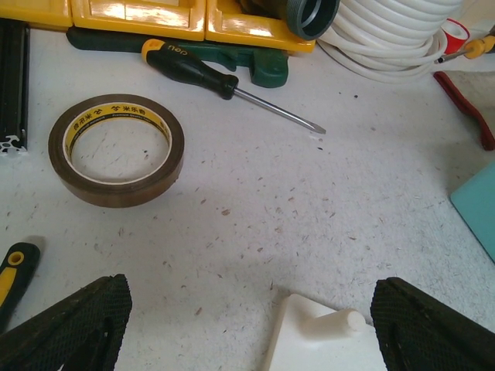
distance left right from fingers to the brown tape roll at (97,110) in meters?
Answer:
Left by 0.131m
remaining fingertip advance to the teal bin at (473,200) in meters?
Answer:
0.176m
Relative to my fingertips, how far to the side is the screwdriver at (164,56) in meters?
Answer:
Left by 0.086m
